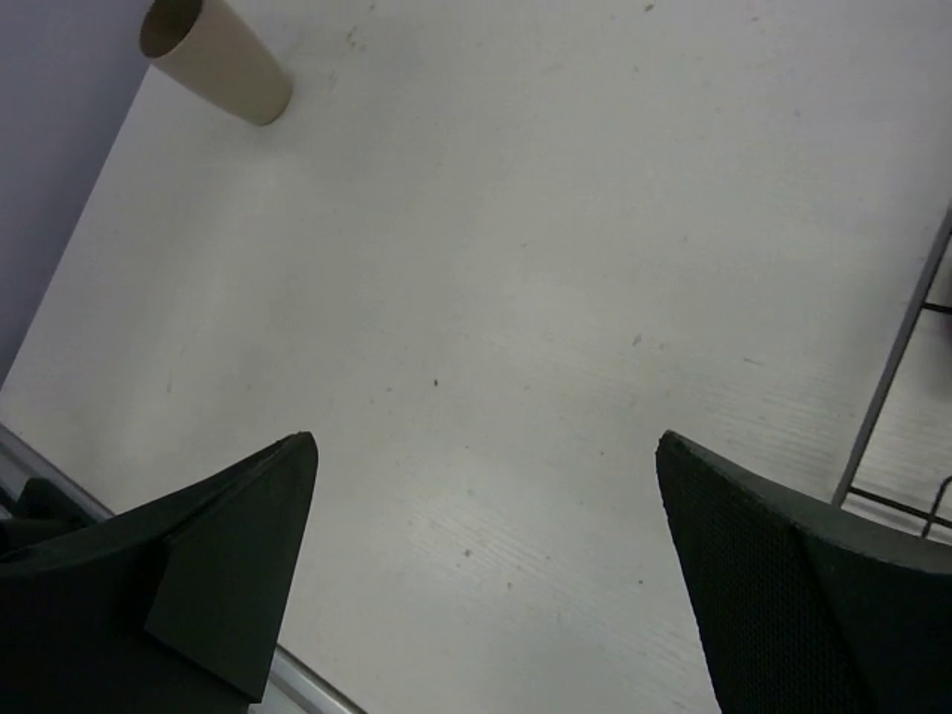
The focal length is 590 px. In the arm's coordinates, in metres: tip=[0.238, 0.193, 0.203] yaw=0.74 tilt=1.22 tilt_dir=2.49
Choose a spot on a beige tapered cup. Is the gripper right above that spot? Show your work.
Beige tapered cup: pixel (197, 40)
Going straight down, the gripper lands at: (646, 495)
Offset right in the image ~ -0.281 m
Offset up in the image ~ 0.337 m
Image right, in the arm's axes = (cos(yaw), sin(yaw)) = (cos(0.74), sin(0.74)) = (0.738, 0.674)
Image up, in the arm's axes = (-sin(yaw), cos(yaw)) = (-0.674, 0.738)
Move = offset right * image right + offset up * image up = -0.281 * (0.738, 0.674) + 0.337 * (-0.674, 0.738) = (-0.435, 0.059) m
New position = tip + move = (0.238, 0.193) + (-0.435, 0.059) = (-0.197, 0.252) m
Length of the move = sqrt((-0.435)**2 + 0.059**2) = 0.439 m
Lined up (within 0.02 m)? 0.439 >= 0.02, so no
